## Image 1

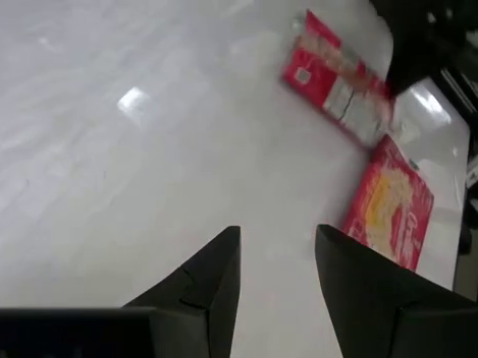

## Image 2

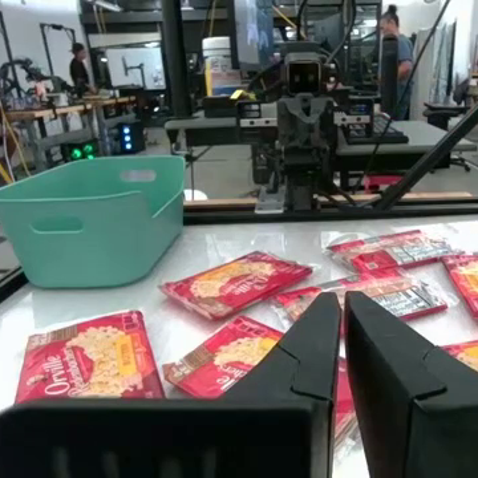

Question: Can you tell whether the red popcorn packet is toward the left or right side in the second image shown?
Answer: Left

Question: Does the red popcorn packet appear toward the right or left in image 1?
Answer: Right

